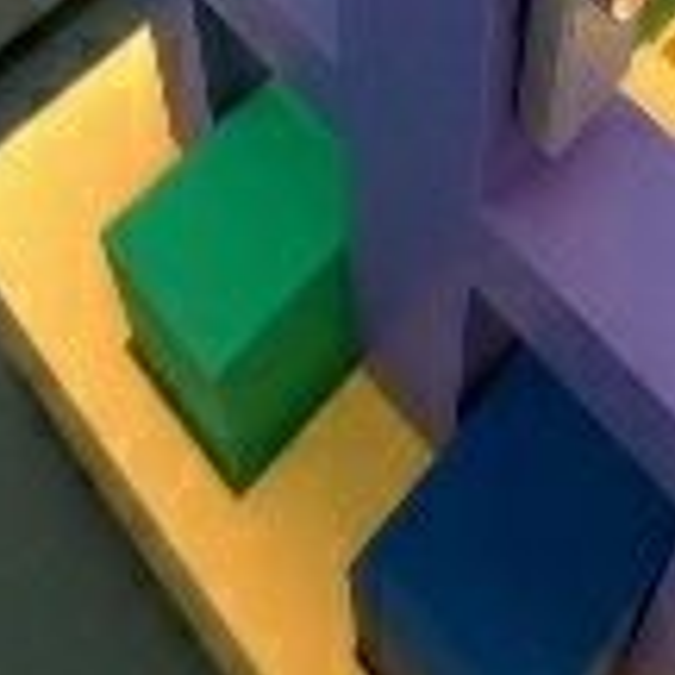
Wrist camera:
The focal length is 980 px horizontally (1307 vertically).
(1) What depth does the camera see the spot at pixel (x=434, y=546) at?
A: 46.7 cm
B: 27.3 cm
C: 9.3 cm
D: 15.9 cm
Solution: D
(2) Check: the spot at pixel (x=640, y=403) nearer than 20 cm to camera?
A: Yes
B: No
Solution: A
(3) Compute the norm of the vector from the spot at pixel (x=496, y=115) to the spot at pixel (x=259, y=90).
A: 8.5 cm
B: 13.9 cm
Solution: A
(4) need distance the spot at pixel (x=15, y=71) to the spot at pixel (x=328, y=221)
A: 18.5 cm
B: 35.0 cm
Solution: A
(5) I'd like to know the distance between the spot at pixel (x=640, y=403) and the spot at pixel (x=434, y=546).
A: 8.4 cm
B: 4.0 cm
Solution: B
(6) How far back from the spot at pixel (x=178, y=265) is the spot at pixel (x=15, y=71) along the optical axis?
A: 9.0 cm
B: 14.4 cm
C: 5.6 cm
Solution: B
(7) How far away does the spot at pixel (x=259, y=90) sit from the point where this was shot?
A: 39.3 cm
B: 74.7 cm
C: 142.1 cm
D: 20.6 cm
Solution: D
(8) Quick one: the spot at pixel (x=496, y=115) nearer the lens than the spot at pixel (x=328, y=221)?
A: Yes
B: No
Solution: A
